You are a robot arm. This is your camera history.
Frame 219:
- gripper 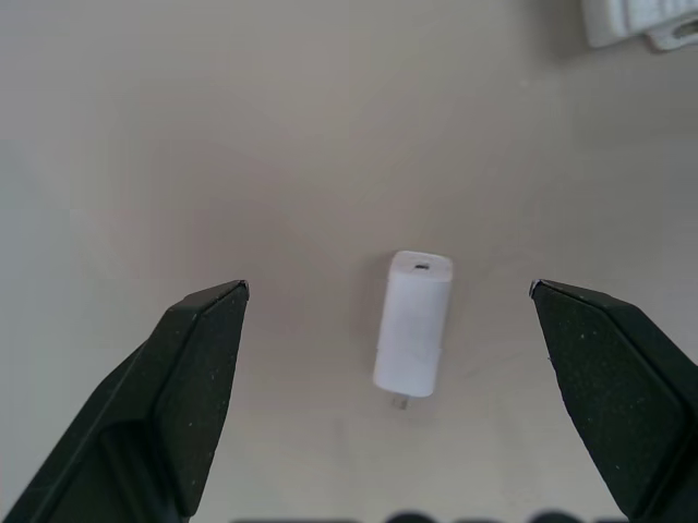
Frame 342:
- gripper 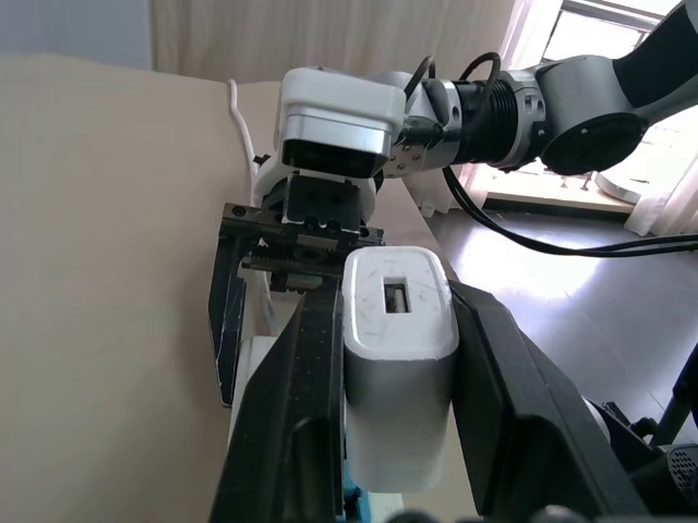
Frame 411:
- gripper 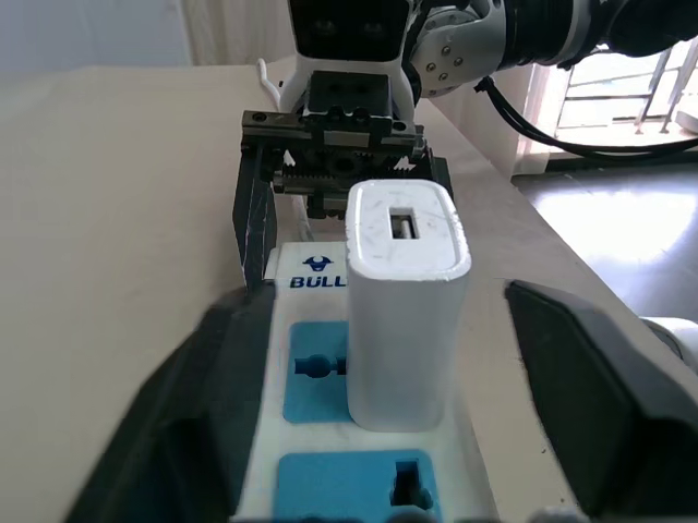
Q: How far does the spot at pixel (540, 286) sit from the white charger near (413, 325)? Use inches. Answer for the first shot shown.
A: Approximately 2 inches.
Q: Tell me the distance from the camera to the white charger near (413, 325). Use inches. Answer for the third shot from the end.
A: I'd say 6 inches.
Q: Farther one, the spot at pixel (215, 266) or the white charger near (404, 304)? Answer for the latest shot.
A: That's the spot at pixel (215, 266).
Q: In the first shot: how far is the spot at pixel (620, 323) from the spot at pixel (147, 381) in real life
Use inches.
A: About 3 inches.
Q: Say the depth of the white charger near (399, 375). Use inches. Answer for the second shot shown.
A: Its depth is about 3 inches.
